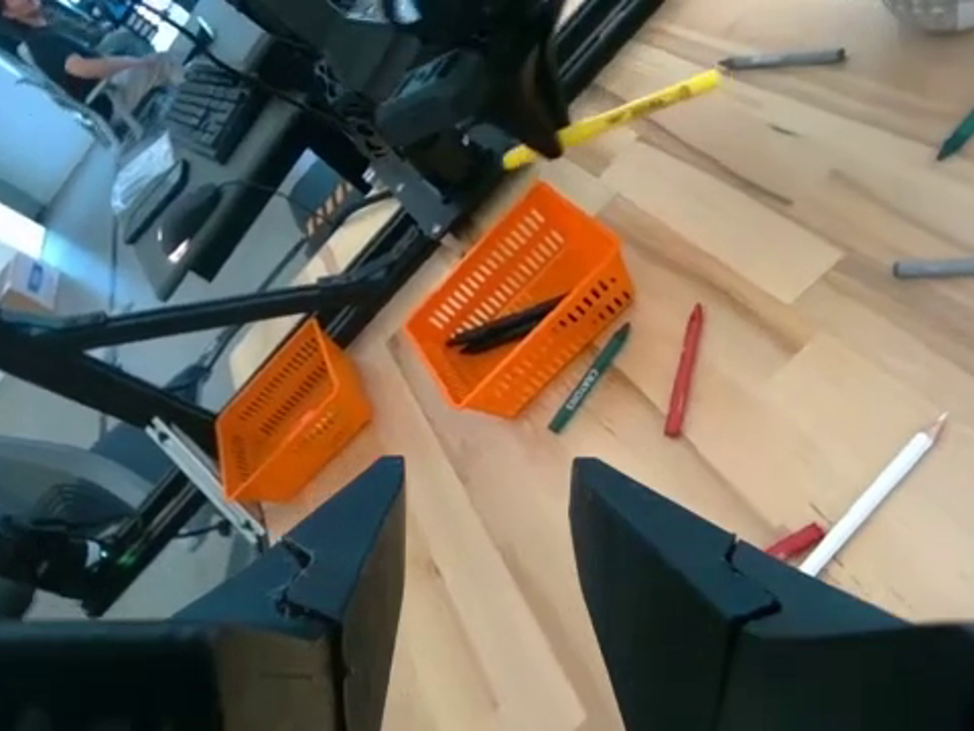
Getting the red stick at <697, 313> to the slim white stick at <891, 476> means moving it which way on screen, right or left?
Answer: right
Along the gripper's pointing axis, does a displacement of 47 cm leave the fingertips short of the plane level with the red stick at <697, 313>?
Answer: nope
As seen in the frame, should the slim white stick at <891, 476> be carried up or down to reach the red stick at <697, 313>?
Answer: up
